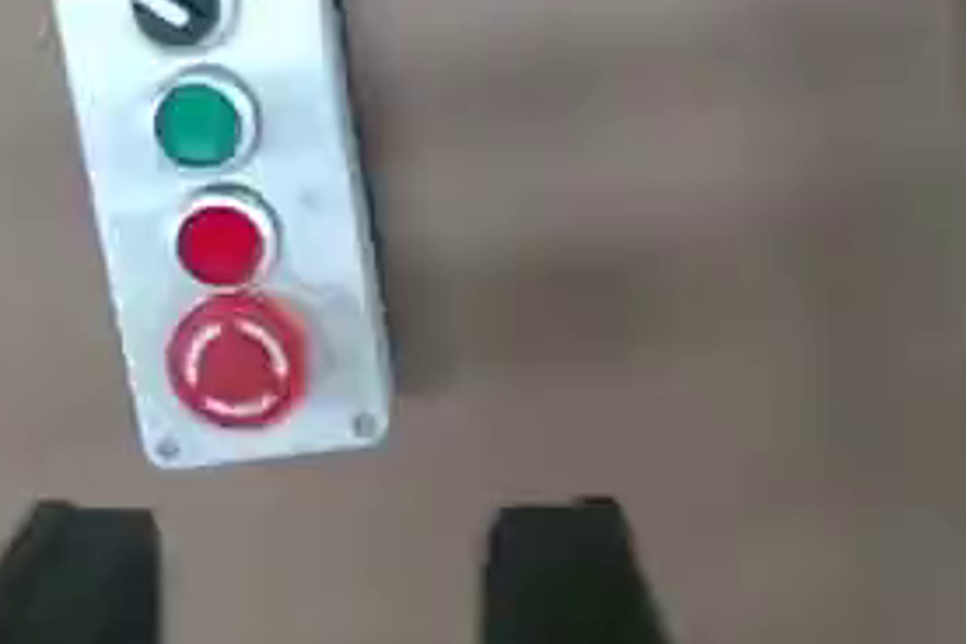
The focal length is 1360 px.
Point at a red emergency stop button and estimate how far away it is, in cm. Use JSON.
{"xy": [236, 351], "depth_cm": 36.9}
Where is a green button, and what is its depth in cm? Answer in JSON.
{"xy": [197, 117], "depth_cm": 36.1}
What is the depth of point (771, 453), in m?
0.455
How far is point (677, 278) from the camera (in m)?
0.444
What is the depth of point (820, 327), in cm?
44.6
